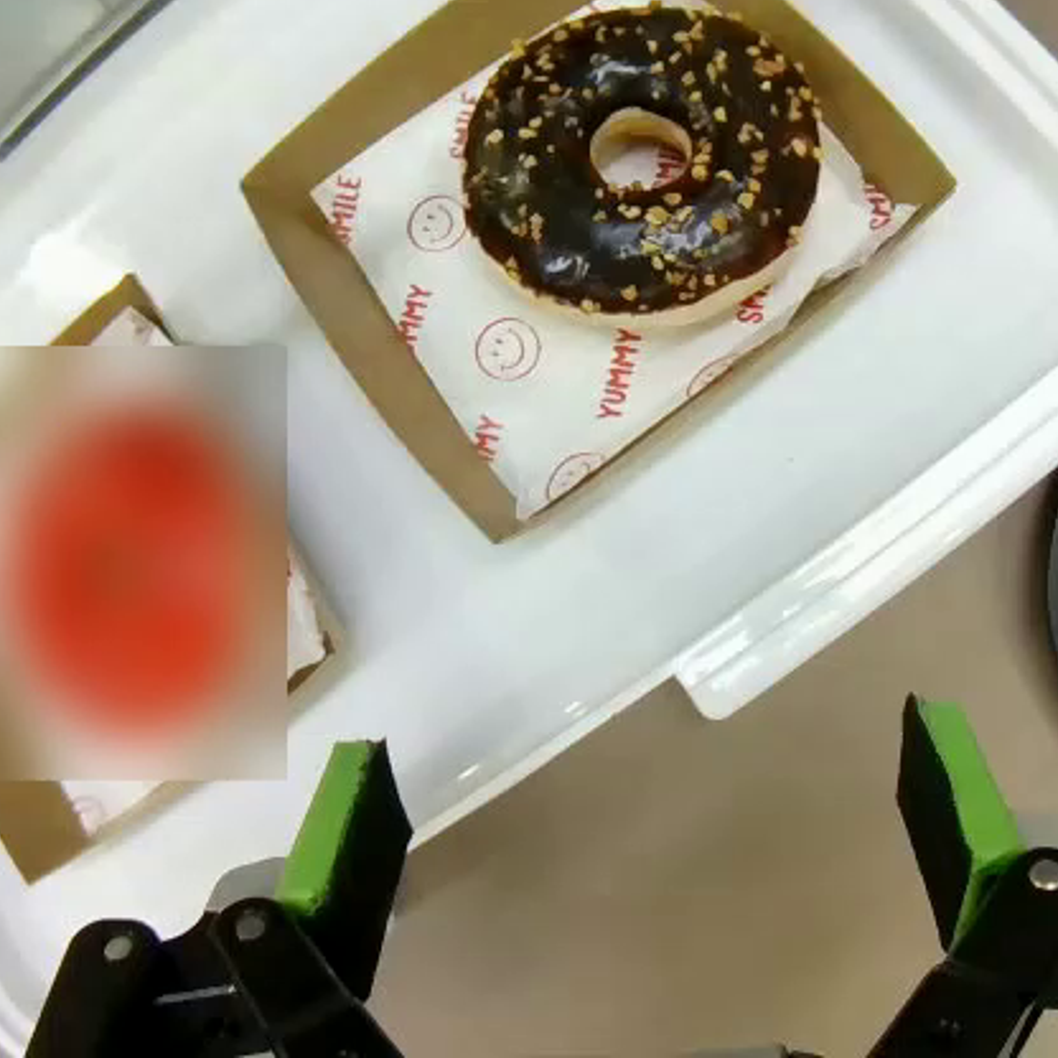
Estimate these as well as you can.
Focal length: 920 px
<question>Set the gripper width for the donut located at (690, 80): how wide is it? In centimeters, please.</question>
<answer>8.8 centimeters or so.</answer>
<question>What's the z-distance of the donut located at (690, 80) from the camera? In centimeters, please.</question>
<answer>It's roughly 21.6 centimeters from the lens.</answer>
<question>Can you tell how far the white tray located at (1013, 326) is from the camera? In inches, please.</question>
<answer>Maybe 8.7 inches.</answer>
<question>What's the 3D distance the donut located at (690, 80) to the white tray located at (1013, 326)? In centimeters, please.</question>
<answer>Just about 10.5 centimeters.</answer>
